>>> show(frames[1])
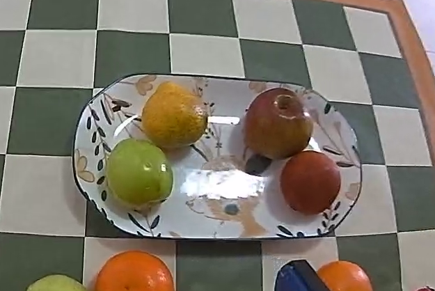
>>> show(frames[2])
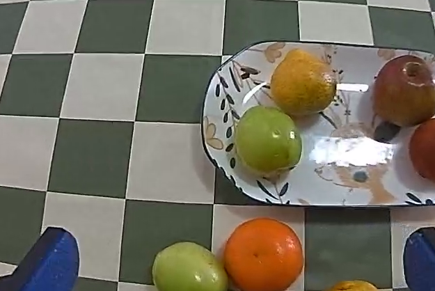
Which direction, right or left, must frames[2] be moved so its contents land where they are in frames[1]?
Left.
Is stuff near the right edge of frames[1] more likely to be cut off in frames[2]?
Yes.
